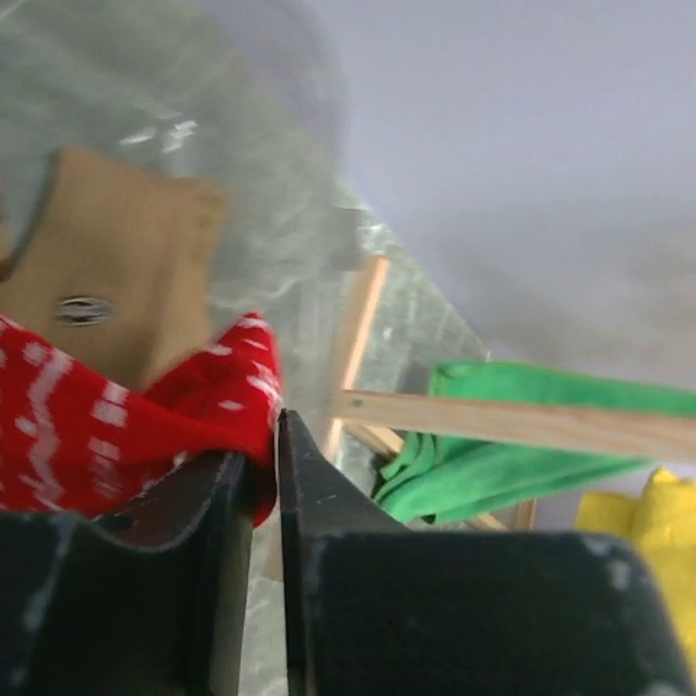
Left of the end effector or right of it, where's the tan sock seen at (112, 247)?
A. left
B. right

A. left

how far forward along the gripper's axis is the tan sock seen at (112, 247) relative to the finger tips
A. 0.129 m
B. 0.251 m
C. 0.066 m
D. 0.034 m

A. 0.129 m

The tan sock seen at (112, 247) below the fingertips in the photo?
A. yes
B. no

B. no

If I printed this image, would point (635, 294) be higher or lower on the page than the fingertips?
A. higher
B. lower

A. higher

